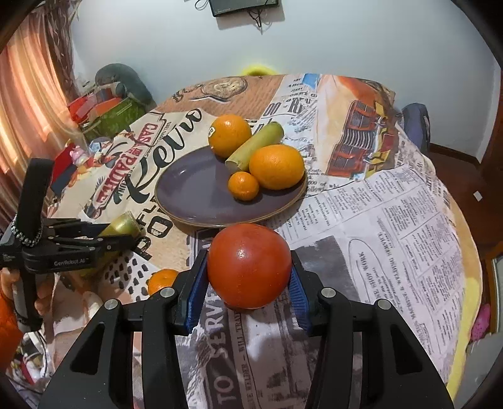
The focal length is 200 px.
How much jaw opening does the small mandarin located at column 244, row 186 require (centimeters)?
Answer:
3.5 cm
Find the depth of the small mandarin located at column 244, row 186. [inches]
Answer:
About 8.1 in from the camera.
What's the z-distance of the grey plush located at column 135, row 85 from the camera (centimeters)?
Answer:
It's about 111.1 cm away.
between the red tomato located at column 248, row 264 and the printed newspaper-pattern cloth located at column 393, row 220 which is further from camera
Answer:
The printed newspaper-pattern cloth sits farther back.
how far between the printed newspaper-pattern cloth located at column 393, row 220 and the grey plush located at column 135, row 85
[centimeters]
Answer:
approx 169.4 cm
